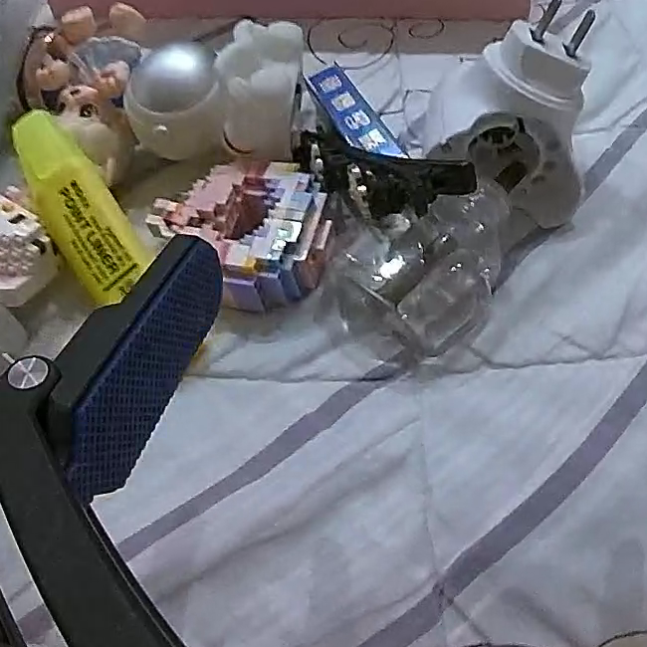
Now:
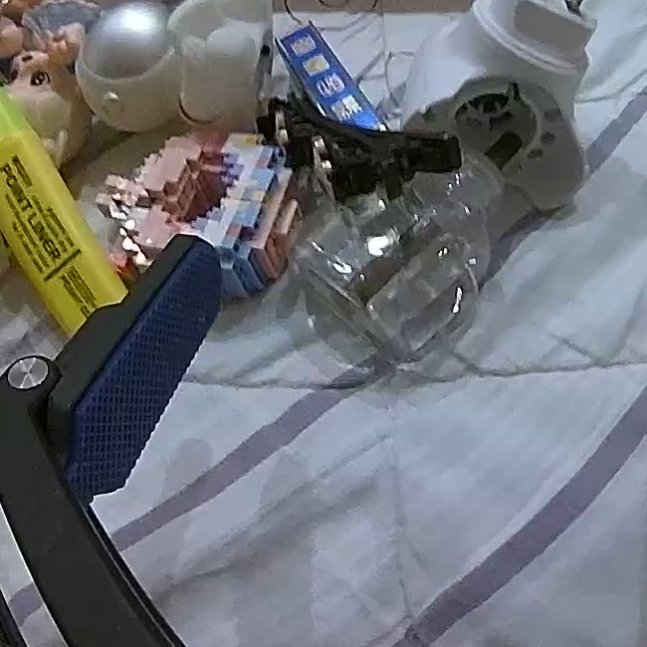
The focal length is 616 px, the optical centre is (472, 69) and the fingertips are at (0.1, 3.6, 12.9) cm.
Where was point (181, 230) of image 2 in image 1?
[230, 246]
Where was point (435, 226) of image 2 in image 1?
[453, 241]
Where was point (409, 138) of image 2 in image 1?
[432, 166]
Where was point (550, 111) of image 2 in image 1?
[551, 143]
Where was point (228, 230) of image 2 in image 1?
[272, 245]
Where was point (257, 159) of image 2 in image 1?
[296, 184]
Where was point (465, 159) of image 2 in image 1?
[479, 184]
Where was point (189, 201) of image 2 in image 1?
[234, 221]
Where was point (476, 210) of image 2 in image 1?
[489, 227]
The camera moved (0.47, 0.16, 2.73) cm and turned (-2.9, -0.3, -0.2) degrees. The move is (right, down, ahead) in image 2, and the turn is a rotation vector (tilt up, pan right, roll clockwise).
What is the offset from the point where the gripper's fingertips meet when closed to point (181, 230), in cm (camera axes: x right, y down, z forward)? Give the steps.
Match in image 1: (230, 246)
Lens distortion: too large to triangulate
Depth: about 14.3 cm
Right of the camera: about -7.5 cm
Down from the camera: about 4.2 cm
From the fingertips = (right, down, depth) - fingertips = (-7.5, 4.2, 14.3) - (0.1, 3.6, 12.9) = (-7.6, 0.6, 1.4) cm
Between the fingers? no
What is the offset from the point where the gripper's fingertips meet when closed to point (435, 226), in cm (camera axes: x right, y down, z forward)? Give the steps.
Match in image 1: (453, 241)
Lens distortion: small
Corrected for the turn = (453, 241) rotated by (2.9, 0.3, 0.2) degrees = (456, 208)
Parallax in x = 456 - 435 = 21 px
Pixels from centre = 456 - 472 = -16 px
Depth = (focal length * move right - pixels from centre * move ahead) / parallax = (616 * 0.47 - (-16) * 2.73) / 21 = (289.52 - (-43.68)) / 21 = 333.2 / 21 = 15.9 cm
Right of the camera = (x - centre x) * depth / focal length = (435 - 472) * 15.9 / 616 = -1.0 cm
Down from the camera = (y - centre y) * depth / focal length = (226 - 69) * 15.9 / 616 = 4.1 cm
From the fingertips = (right, down, depth) - fingertips = (-1.0, 4.1, 15.9) - (0.1, 3.6, 12.9) = (-1.1, 0.5, 3.0) cm
Between the fingers? no
